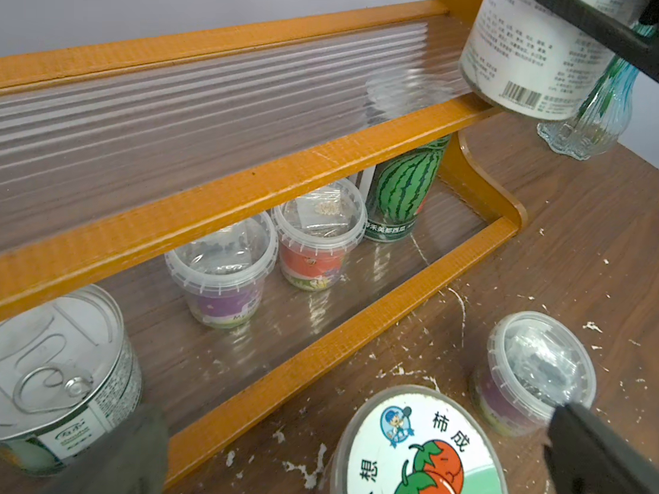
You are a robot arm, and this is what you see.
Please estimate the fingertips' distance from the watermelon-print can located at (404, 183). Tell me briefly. 23 cm, roughly.
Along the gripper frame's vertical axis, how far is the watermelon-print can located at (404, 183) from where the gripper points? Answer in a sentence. The gripper should go 4 cm down.
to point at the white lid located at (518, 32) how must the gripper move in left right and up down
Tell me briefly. Just 9 cm right and 6 cm up.
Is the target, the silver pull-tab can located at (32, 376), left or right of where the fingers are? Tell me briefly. Confirmed: left.
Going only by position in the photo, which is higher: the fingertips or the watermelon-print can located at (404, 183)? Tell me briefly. In the photo, the watermelon-print can located at (404, 183) appears higher than the fingertips.
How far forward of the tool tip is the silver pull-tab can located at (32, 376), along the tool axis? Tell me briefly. Estimated 7 cm.
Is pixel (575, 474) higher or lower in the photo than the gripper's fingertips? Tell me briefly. In the photo, pixel (575, 474) appears lower than the gripper's fingertips.
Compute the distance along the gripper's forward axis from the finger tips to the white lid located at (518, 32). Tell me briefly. About 18 cm, forward only.
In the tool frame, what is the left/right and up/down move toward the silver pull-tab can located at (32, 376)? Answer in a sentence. It's 15 cm left and 7 cm down.
